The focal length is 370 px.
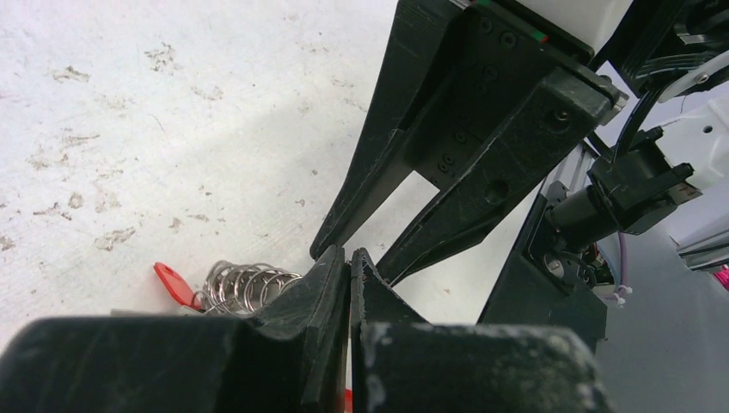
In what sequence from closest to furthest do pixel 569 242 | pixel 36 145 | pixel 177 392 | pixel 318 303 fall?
pixel 177 392 → pixel 318 303 → pixel 36 145 → pixel 569 242

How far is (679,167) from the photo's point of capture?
1.136 ft

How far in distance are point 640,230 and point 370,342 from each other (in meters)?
0.474

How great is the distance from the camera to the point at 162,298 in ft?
0.706

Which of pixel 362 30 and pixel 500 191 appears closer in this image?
pixel 500 191

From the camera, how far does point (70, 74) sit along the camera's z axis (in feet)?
0.855

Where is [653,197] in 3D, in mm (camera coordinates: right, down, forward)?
(288, -13, 363)

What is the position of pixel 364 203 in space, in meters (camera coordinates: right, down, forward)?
(0.001, -0.004, 0.173)

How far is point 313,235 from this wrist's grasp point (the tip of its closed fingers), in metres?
0.145

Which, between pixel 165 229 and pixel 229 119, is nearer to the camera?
pixel 165 229

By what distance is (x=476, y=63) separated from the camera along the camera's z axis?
142 mm

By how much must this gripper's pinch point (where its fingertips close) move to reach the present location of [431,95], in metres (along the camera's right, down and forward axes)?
(0.034, -0.065, 0.006)

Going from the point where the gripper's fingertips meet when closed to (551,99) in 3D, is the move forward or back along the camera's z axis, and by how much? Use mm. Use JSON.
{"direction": "back", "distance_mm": 31}

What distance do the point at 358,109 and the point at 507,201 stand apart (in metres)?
0.291

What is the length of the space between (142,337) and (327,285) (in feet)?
0.227

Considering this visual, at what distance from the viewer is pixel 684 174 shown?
0.343m

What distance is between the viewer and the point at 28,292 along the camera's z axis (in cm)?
18.6

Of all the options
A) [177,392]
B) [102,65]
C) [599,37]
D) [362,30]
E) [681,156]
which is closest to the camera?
[177,392]

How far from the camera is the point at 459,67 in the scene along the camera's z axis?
148mm

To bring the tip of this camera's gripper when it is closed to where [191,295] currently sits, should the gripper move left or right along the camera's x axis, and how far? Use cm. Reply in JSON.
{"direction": "left", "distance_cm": 9.8}

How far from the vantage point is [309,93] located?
38.0 cm

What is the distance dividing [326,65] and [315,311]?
1.271 feet

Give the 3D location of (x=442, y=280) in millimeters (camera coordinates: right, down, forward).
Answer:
(72, 62, 334)

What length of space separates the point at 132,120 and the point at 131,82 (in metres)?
0.040

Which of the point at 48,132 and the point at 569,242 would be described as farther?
the point at 569,242

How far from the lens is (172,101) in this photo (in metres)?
0.292

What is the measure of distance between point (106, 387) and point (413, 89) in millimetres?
137
